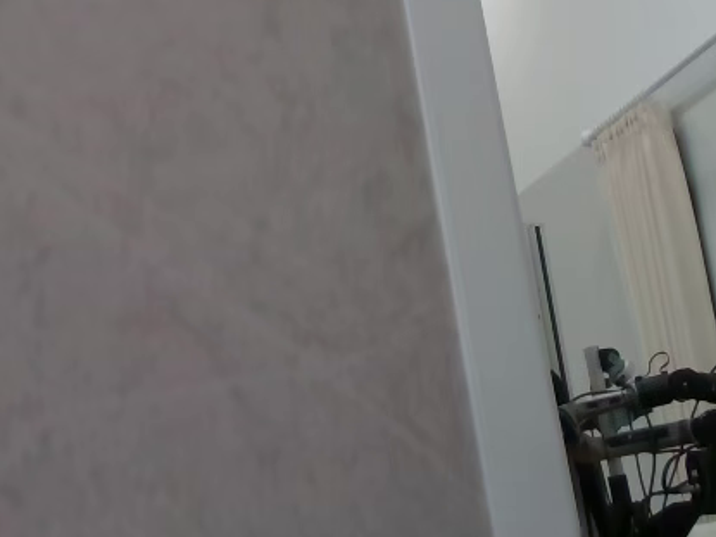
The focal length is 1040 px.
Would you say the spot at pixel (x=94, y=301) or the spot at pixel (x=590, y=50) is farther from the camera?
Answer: spot at pixel (x=590, y=50)
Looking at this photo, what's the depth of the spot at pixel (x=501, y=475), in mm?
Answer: 666
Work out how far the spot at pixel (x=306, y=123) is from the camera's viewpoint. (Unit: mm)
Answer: 693
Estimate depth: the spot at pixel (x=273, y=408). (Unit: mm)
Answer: 654
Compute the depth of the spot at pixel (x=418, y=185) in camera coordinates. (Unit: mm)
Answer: 703
